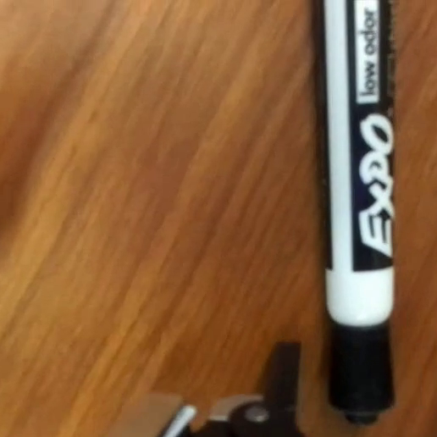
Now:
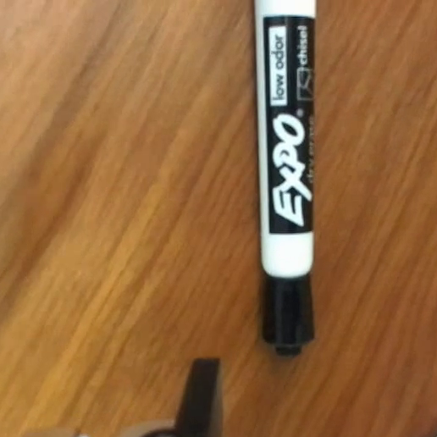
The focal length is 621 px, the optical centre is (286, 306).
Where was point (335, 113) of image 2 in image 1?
[402, 113]
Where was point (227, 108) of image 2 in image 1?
[263, 111]
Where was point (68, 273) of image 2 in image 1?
[63, 330]
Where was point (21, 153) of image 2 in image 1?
out of view
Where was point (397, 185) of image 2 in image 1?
out of view
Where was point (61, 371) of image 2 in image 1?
out of view
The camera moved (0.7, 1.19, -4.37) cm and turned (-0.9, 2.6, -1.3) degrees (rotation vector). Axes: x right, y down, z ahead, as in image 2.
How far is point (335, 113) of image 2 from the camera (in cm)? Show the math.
In image 1: (402, 113)
Lens distortion: small
Corrected for the turn = (402, 113) rotated by (0.9, -2.6, 1.3) degrees = (378, 106)
Disparity in x = 378 - 335 = 43 px
Pixels from centre = 378 - 286 = 92 px
Depth = (focal length · move right - pixels from centre · move ahead) / disparity = (621 · 0.7 - 92 · (-4.37)) / 43 = (434.7 - (-402.04)) / 43 = 836.74 / 43 = 19.5 cm
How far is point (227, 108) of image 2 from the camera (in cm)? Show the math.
In image 1: (263, 111)
Lens distortion: small
Corrected for the turn = (263, 111) rotated by (0.9, -2.6, 1.3) degrees = (239, 99)
Disparity in x = 239 - 227 = 12 px
Pixels from centre = 239 - 286 = -47 px
Depth = (focal length · move right - pixels from centre · move ahead) / disparity = (621 · 0.7 - (-47) · (-4.37)) / 12 = (434.7 - 205.39) / 12 = 229.31 / 12 = 19.1 cm
